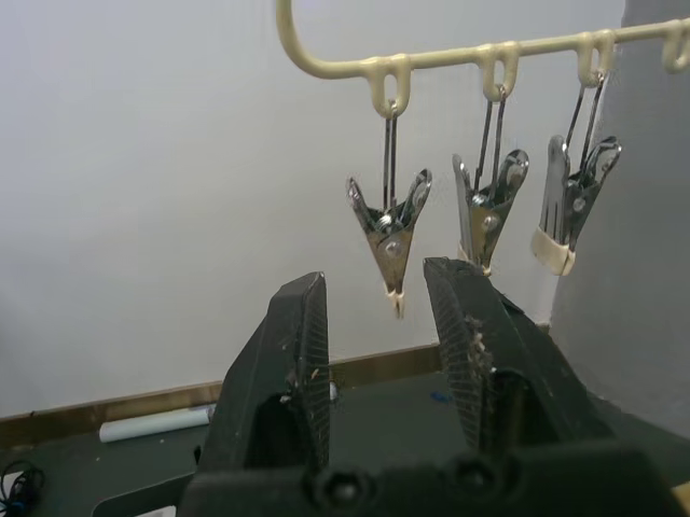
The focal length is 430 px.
Is the surface at column 12, row 471 nearer to the point the photo was taken from than the surface at column 456, row 308? True or false?
False.
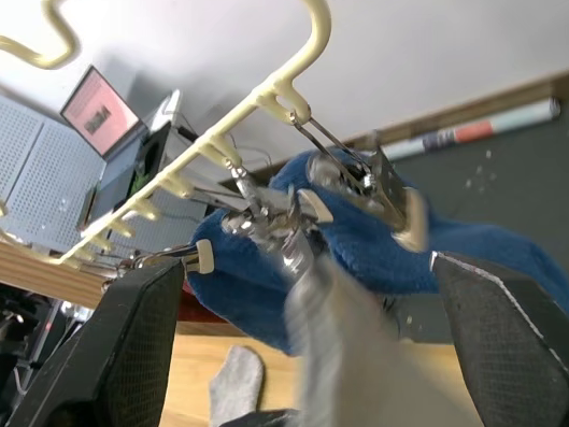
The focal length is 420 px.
Is the surface at column 527, row 284 nearer to the point the photo was taken from than the surface at column 523, row 131? True or false?
True.
